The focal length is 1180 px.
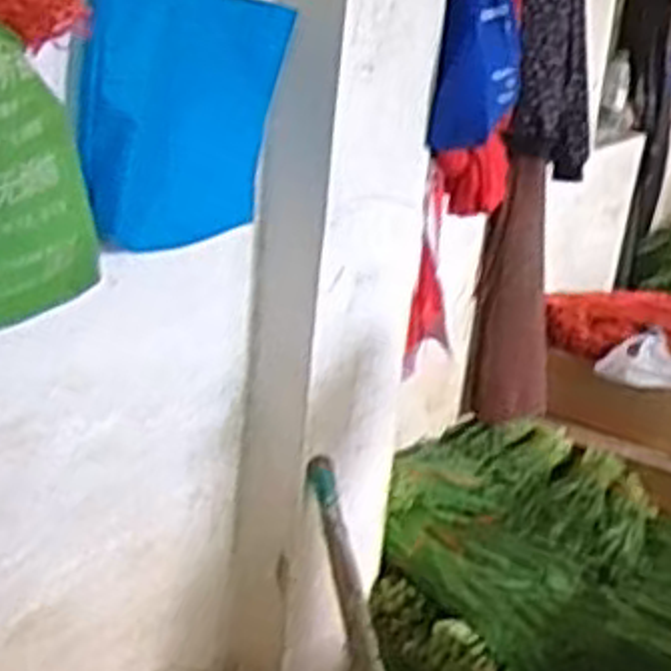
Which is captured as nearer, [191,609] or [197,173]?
[197,173]

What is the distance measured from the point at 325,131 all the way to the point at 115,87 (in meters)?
0.352

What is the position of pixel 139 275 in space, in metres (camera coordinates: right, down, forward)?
(-0.235, -0.073, 1.420)

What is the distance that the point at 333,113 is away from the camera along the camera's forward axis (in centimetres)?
150.9

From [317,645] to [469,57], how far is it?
0.901 metres

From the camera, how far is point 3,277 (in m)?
1.101

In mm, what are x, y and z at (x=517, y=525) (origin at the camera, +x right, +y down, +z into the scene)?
(326, 337, 2151)

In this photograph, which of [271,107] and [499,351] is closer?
[271,107]

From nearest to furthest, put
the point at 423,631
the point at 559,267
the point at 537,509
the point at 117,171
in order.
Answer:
the point at 117,171, the point at 423,631, the point at 537,509, the point at 559,267

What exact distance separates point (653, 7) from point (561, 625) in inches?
58.11

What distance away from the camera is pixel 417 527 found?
2.046 m

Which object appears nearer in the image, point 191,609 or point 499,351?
point 191,609

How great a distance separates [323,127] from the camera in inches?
59.51

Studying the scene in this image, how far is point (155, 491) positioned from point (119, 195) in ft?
1.499

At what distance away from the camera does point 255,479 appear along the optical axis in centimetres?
170.9

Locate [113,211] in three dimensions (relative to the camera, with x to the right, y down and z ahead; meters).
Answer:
(-0.244, -0.137, 1.295)

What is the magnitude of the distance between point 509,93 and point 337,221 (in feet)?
1.222

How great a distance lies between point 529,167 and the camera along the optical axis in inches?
84.01

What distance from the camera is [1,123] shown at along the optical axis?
101.7 centimetres

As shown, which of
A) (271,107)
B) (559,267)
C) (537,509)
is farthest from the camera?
(559,267)

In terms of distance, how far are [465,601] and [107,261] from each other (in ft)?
2.996

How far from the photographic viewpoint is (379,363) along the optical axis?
1804mm

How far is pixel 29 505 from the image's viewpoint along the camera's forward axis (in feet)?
4.547
